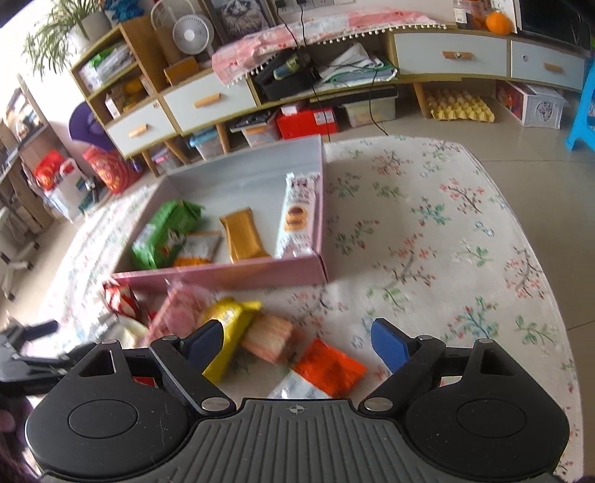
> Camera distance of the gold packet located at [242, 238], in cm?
29.6
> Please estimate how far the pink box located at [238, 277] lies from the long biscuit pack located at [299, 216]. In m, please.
0.085
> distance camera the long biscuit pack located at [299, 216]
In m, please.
0.273
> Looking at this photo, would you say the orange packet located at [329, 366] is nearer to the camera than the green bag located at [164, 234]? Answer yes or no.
yes
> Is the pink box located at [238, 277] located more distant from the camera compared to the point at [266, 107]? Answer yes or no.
no
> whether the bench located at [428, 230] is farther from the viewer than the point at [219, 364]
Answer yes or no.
yes
